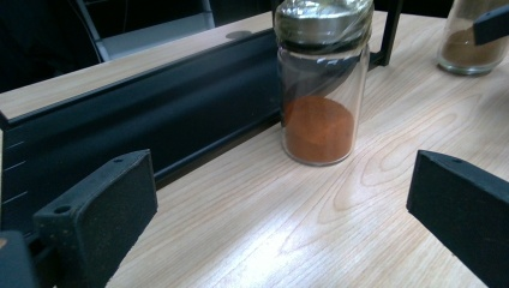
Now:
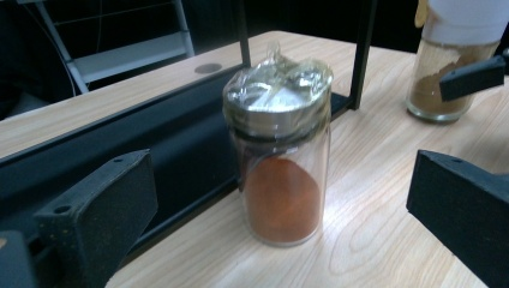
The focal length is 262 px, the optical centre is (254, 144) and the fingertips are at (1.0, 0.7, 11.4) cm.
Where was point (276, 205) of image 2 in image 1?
[314, 127]
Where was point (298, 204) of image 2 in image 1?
[334, 127]
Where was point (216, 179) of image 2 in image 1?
[255, 115]
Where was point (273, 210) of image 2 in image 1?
[311, 130]
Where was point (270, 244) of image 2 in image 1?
[307, 164]
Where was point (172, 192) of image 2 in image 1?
[214, 124]
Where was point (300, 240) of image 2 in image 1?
[334, 161]
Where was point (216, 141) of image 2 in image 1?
[254, 87]
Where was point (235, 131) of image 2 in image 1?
[286, 44]
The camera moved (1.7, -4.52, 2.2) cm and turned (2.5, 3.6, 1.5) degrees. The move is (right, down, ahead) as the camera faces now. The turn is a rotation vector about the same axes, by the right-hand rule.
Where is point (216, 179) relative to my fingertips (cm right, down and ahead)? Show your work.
Same point in image 1: (255, 115)
Lens distortion: small
Without the rotation = (255, 115) rotated by (-2.5, -3.6, -1.5) degrees = (238, 127)
Shift in y = 127 − 179 = -52 px
Pixels from centre = 127 − 144 = -17 px
Depth = (focal length × move down − pixels from centre × move ahead) ÷ shift = (262 × (-4.52) − (-17) × 2.2) ÷ (-52) = (-1184.24 − (-37.4)) ÷ (-52) = -1146.84 ÷ (-52) = 22.1 cm
Right of the camera = (x − centre x) × depth ÷ focal length = (216 − 254) × 22.1 ÷ 262 = -3.2 cm
Down from the camera = (y − centre y) × depth ÷ focal length = (179 − 144) × 22.1 ÷ 262 = 3.0 cm
Offset = (right, down, depth) − fingertips = (-3.2, 3.0, 22.1) − (1.0, 0.7, 11.4) = (-4.2, 2.3, 10.7) cm
If I closed now, would that point be between the fingertips? no
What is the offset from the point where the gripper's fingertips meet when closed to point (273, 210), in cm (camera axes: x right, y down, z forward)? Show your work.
Same point in image 1: (311, 130)
Lens distortion: small
Without the rotation = (311, 130) rotated by (-2.5, -3.6, -1.5) degrees = (294, 140)
Shift in y = 140 − 210 = -70 px
Pixels from centre = 140 − 144 = -4 px
Depth = (focal length × move down − pixels from centre × move ahead) ÷ shift = (262 × (-4.52) − (-4) × 2.2) ÷ (-70) = (-1184.24 − (-8.8)) ÷ (-70) = -1175.44 ÷ (-70) = 16.8 cm
Right of the camera = (x − centre x) × depth ÷ focal length = (273 − 254) × 16.8 ÷ 262 = 1.2 cm
Down from the camera = (y − centre y) × depth ÷ focal length = (210 − 144) × 16.8 ÷ 262 = 4.2 cm
Offset = (right, down, depth) − fingertips = (1.2, 4.2, 16.8) − (1.0, 0.7, 11.4) = (0.2, 3.5, 5.4) cm
If I closed now, would that point be between the fingertips? no
